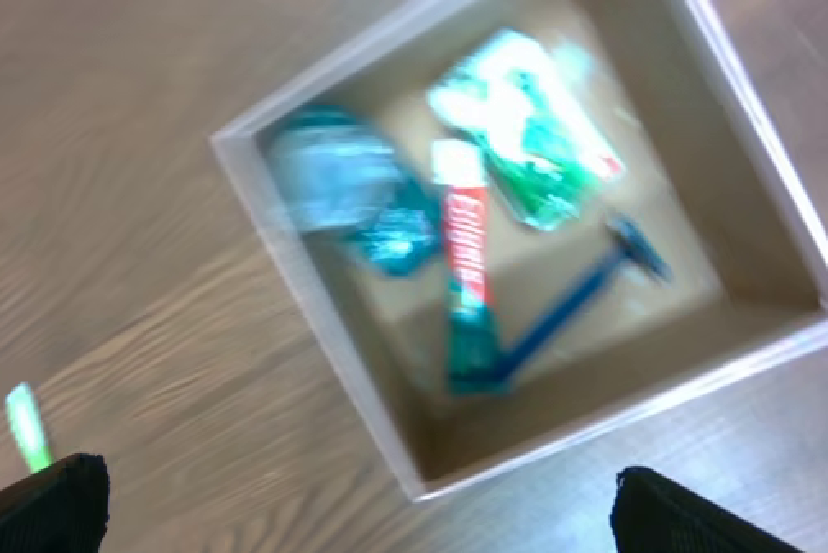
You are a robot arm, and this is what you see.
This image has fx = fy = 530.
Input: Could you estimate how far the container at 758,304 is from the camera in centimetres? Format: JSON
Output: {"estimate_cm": 24.9}
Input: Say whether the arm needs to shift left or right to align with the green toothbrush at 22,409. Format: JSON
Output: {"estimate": "left"}
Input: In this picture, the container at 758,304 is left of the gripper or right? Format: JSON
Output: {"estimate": "right"}
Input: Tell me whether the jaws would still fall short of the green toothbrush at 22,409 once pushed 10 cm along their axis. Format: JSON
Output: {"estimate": true}
